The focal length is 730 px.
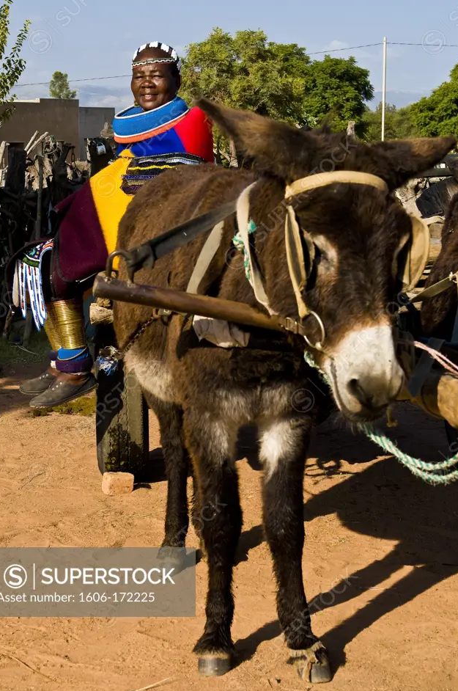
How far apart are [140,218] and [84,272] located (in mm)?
723

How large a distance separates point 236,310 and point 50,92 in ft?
261

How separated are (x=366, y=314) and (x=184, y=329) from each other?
3.21 ft

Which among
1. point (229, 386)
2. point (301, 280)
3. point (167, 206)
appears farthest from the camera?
point (167, 206)

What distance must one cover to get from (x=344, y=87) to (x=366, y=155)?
148ft

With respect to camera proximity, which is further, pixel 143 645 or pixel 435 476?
pixel 143 645

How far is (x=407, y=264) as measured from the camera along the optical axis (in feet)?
8.26

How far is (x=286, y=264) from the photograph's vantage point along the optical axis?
2.59 metres

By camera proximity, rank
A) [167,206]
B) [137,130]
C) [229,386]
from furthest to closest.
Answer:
[137,130] → [167,206] → [229,386]

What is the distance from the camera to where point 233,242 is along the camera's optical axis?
2.82 meters

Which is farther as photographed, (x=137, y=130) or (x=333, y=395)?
(x=137, y=130)

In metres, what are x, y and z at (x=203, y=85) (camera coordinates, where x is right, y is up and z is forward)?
(-0.90, 9.12, 25.76)

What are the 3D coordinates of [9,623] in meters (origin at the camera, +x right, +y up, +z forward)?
(-1.05, -1.32, 3.49)

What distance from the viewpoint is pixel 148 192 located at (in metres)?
4.15

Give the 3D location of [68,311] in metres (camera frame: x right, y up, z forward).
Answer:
(-1.04, 0.22, 4.78)

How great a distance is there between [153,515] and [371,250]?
296cm

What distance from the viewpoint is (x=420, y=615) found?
3.54 m

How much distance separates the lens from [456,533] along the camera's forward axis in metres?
4.43

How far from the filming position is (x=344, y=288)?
7.73 ft

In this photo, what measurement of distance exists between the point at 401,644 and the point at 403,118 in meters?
59.6

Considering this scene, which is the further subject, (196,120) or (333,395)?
(196,120)

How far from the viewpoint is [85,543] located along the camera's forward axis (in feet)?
14.2

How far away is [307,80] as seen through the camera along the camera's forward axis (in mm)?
42816
